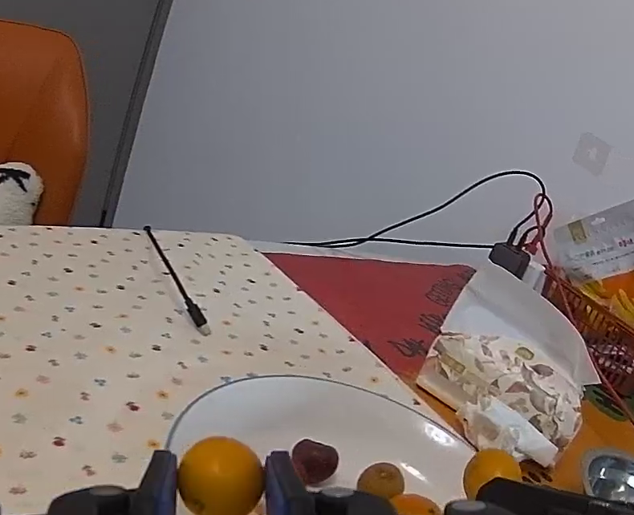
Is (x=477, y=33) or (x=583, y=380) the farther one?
(x=477, y=33)

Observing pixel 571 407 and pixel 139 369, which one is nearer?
pixel 139 369

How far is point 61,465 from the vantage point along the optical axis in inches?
10.35

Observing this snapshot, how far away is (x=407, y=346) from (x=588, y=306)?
12.35 inches

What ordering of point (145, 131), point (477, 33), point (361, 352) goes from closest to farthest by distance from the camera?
1. point (361, 352)
2. point (477, 33)
3. point (145, 131)

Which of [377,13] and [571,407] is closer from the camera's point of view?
[571,407]

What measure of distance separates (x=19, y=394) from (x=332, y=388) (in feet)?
0.61

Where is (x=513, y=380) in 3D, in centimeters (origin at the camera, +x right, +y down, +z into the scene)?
(15.8, 9.4, 45.1)

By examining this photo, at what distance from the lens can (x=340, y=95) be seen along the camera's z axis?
1.23 meters

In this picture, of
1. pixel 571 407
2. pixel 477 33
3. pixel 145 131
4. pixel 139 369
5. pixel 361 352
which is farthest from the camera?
pixel 145 131

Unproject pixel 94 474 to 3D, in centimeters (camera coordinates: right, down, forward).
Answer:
(-10.9, 10.7, 26.7)

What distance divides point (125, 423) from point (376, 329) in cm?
31.1

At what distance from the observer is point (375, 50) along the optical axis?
1.16 m

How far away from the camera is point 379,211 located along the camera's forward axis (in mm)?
1151

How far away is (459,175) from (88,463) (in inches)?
34.38

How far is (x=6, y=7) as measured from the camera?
1.39 metres

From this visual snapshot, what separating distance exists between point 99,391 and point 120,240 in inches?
9.67

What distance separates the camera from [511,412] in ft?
1.37

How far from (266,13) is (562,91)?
31.54 inches

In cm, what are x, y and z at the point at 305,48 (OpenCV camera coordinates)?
(-1.5, -47.4, 129.9)

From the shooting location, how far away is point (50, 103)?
30.71 inches

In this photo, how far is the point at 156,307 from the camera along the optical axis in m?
0.44

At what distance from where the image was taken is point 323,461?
0.31m
